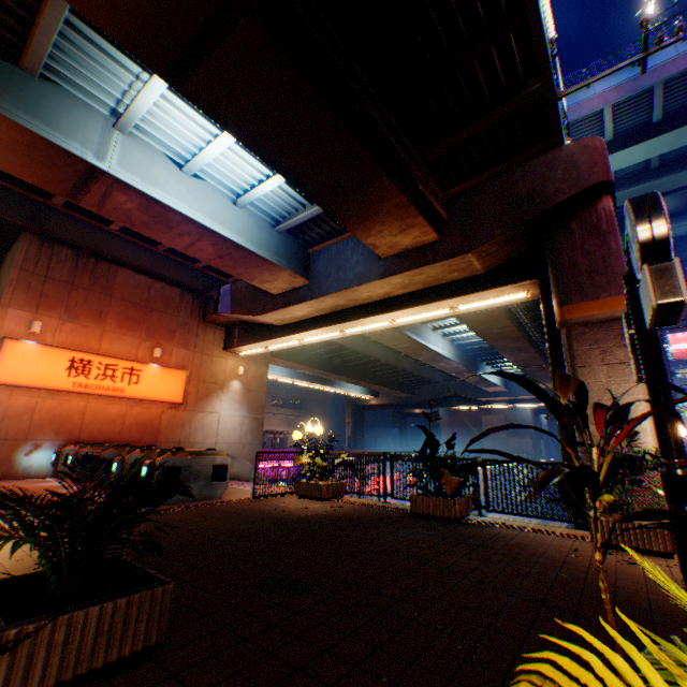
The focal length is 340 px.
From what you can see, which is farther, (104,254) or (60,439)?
(104,254)

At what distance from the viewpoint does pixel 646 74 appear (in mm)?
22547

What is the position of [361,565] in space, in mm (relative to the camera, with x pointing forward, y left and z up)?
(4445, -229, -2869)

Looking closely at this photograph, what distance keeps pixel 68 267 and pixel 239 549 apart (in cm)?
1437

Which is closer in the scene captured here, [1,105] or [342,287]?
[1,105]

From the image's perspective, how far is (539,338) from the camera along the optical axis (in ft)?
76.4

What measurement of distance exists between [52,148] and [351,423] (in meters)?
46.2

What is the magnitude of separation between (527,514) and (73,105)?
1378 cm

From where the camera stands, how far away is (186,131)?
8.91m

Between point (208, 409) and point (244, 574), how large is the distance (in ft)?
49.0

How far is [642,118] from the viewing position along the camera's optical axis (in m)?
24.7

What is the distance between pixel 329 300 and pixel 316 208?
3.43 meters

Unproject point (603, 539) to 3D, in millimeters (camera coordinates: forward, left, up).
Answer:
(5555, -4209, -3168)

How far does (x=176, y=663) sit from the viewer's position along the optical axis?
240 cm

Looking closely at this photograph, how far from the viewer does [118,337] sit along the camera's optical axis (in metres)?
14.9

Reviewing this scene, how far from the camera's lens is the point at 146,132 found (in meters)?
9.12

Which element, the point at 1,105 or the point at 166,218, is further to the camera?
the point at 166,218

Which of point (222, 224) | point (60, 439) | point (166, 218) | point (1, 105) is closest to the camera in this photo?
point (1, 105)

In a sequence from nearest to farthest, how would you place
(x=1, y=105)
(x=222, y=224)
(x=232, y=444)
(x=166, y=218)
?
(x=1, y=105) < (x=166, y=218) < (x=222, y=224) < (x=232, y=444)

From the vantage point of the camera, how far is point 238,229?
37.0 feet

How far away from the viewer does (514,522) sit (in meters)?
7.22

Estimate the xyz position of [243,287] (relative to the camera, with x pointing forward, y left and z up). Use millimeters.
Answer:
(16578, 4844, 2720)

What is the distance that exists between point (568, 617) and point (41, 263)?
17.8m
